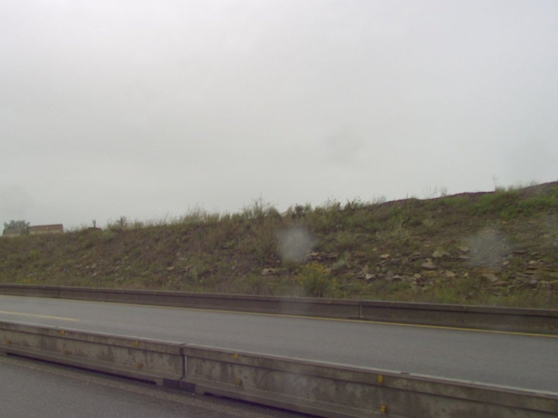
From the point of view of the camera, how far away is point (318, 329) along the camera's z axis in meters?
11.0

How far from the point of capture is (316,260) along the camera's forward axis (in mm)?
23098

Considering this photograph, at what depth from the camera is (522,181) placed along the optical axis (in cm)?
2434

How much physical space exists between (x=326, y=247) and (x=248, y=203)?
687 centimetres

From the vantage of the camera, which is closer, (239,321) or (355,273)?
(239,321)

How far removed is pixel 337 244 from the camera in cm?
2335

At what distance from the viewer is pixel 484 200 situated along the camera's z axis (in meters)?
23.0

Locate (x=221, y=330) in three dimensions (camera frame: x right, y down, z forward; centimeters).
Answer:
(-116, 239, 1065)

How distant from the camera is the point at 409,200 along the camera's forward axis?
24.9m

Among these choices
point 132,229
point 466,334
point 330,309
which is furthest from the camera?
point 132,229

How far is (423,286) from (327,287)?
10.5ft

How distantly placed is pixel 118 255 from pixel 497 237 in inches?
770

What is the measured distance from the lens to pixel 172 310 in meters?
15.3

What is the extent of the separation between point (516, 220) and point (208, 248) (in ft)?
43.6

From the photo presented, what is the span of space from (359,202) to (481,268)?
7878mm

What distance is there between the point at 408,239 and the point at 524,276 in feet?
15.8

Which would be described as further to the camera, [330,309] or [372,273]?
[372,273]

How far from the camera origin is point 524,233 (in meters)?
20.1

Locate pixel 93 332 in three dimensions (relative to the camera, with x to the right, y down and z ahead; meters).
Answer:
(-3.68, 2.39, 10.13)

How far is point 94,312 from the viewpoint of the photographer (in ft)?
46.6

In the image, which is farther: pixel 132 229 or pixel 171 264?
pixel 132 229

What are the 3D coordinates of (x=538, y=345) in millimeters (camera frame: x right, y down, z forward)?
(4166, 2180, 9401)

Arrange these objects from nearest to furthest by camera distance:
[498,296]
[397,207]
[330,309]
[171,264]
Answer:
[330,309], [498,296], [397,207], [171,264]
